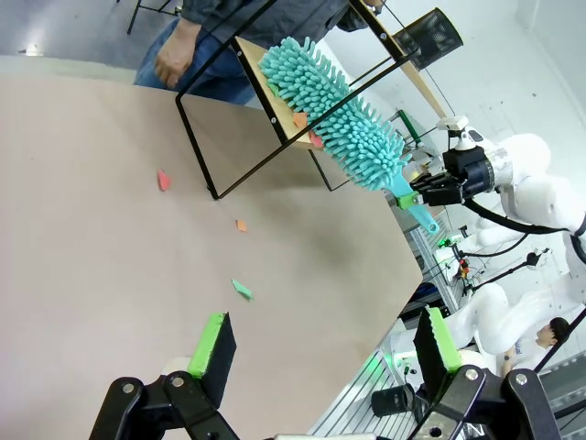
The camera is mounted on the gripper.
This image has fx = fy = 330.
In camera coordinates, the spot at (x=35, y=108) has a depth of 31.0 centimetres.
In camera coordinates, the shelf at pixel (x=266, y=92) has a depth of 43.6 centimetres.
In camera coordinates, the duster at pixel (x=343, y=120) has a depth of 47.7 centimetres.
